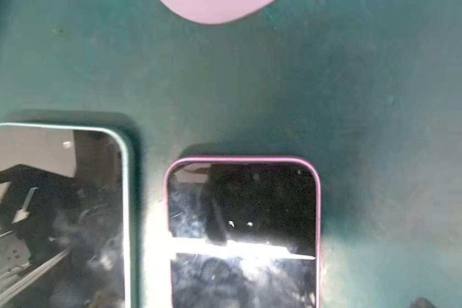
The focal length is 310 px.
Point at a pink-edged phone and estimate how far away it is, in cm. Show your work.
Pixel: (243, 281)
Opposite edges: (172, 291), (319, 291)
Apparent size = 319 - 172 = 147 px
Real size ≈ 7.2 cm
Distance from the camera = focal length · real size / apparent size = 310 · 7.2 / 147 = 15.2 cm
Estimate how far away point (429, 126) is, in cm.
14.0
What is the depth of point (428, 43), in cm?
13.6
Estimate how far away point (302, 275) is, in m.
0.145
